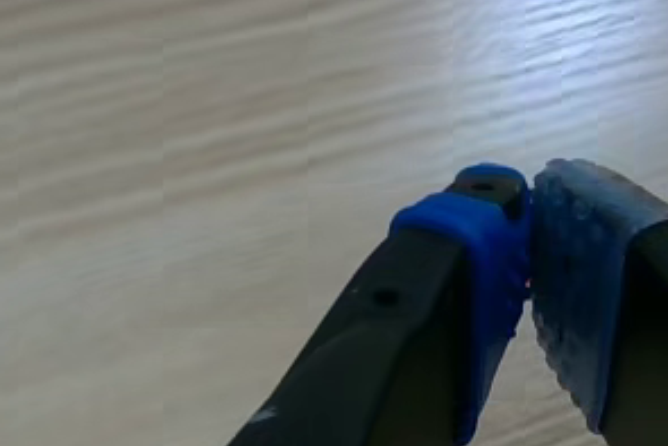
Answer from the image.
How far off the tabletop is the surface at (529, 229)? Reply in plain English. The surface at (529, 229) is 7.3 cm above the tabletop.
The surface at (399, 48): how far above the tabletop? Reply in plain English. Measured up from the tabletop, the surface at (399, 48) is at 0.0 cm.
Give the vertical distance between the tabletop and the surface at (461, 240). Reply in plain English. Measured up from the tabletop, the surface at (461, 240) is at 9.1 cm.
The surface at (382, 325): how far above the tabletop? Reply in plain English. The surface at (382, 325) is 10.5 cm above the tabletop.
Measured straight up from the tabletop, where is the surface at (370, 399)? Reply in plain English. Relative to the tabletop, the height of the surface at (370, 399) is 11.5 cm.
